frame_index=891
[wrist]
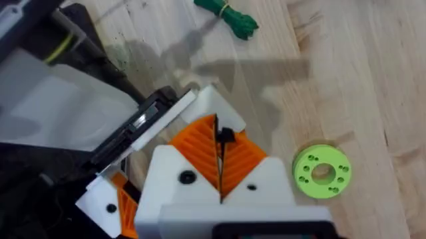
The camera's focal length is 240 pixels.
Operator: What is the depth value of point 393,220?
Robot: 41.2 centimetres
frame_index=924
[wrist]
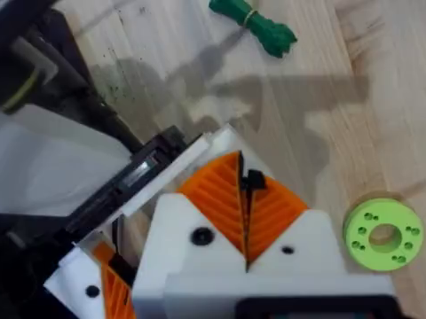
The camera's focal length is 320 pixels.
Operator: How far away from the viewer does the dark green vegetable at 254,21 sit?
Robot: 33.0 centimetres
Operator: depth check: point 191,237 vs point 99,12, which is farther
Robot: point 99,12
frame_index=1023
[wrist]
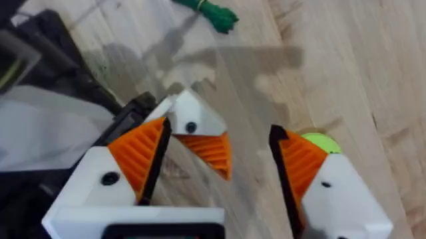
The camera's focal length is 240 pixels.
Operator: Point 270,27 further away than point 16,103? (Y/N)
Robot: Y
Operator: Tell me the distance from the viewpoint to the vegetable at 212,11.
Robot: 33.0 centimetres
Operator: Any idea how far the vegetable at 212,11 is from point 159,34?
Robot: 8.9 centimetres
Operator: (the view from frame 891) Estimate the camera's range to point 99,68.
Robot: 21.7 centimetres
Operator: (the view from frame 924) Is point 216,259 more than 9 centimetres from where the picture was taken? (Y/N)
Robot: Y
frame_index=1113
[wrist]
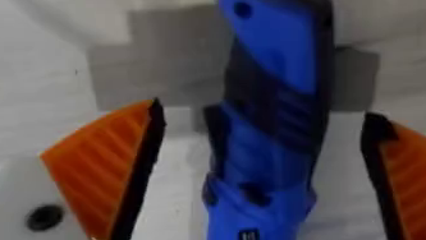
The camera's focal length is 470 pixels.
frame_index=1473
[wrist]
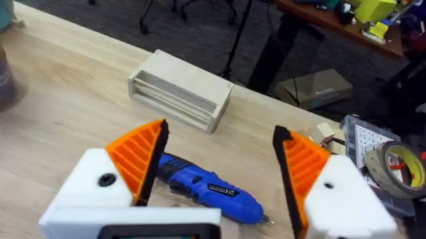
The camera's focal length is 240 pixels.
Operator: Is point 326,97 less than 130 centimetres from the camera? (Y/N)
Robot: N
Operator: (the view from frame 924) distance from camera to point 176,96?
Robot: 38.3 centimetres
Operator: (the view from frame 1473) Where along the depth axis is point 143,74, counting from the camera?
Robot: 47.9 centimetres
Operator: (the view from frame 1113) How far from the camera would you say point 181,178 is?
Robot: 25.5 centimetres
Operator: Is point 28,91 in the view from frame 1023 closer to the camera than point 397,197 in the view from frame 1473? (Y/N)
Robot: Y
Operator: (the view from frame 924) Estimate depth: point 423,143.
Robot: 35.2 centimetres
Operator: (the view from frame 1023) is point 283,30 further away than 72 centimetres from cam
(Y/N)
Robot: N
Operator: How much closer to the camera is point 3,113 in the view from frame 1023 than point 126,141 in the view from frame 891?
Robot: 7.7 centimetres
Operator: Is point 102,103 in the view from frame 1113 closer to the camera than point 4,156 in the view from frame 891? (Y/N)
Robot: Y
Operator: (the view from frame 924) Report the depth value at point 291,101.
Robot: 36.4 centimetres
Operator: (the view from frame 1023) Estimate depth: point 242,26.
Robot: 35.6 centimetres
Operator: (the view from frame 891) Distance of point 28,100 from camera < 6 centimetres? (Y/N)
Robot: N
